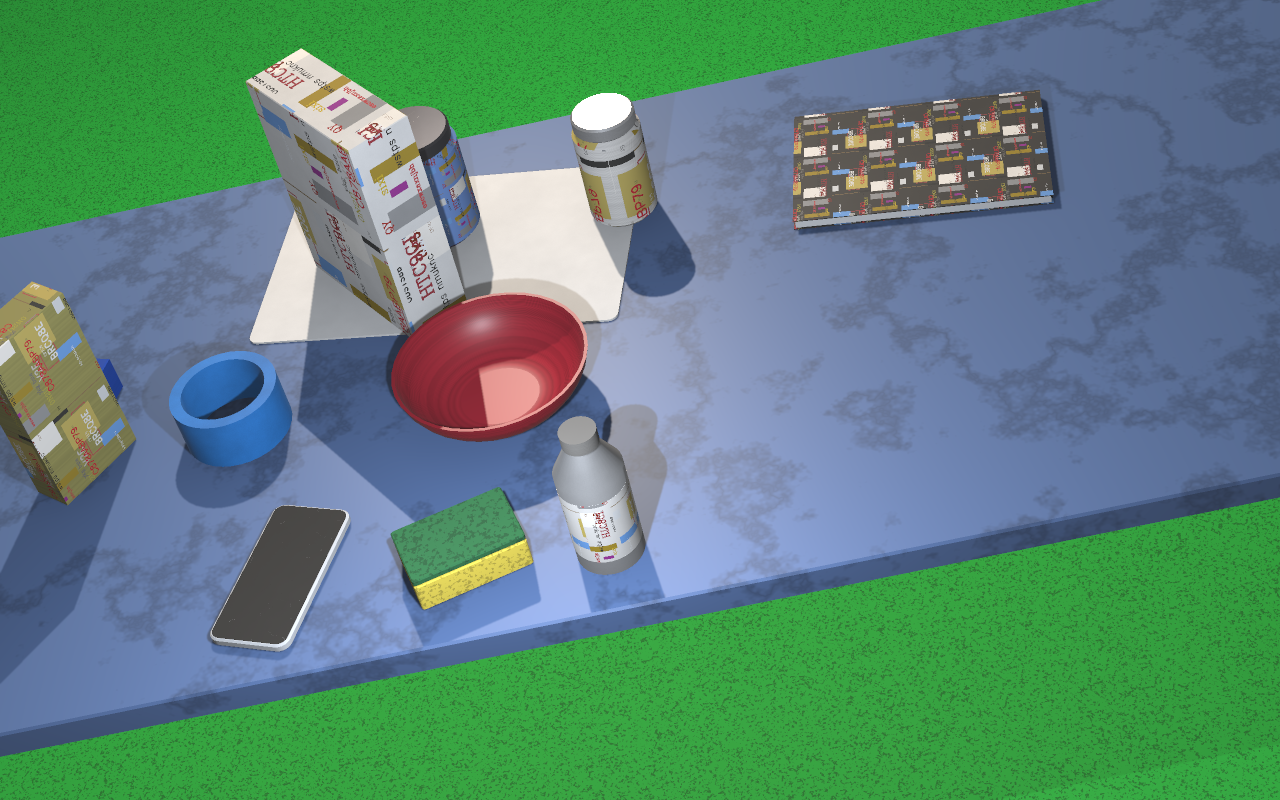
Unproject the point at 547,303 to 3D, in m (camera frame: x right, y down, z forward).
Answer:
(-0.082, -0.085, 1.783)

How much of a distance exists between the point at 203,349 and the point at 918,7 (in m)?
2.115

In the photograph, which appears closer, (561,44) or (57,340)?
(57,340)

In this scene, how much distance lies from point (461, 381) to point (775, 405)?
0.287 meters

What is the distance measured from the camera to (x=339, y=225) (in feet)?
5.989

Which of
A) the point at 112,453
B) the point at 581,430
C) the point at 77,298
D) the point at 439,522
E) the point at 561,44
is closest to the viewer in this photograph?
the point at 581,430

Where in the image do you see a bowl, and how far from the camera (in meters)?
[490,366], 1.797 meters

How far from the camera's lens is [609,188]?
6.138ft

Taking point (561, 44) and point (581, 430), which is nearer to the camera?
point (581, 430)

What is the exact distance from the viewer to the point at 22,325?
1.677 meters

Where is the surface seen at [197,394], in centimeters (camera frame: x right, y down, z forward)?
(-39.5, -0.5, 180.6)

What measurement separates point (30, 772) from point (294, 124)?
4.456 feet

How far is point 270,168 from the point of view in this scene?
3693 millimetres

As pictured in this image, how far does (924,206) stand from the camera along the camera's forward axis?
1.837 metres

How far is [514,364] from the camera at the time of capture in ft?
5.885

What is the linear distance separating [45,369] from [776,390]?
2.030 feet

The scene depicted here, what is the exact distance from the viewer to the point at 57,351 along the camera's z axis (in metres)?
1.714

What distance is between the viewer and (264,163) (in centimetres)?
370.8
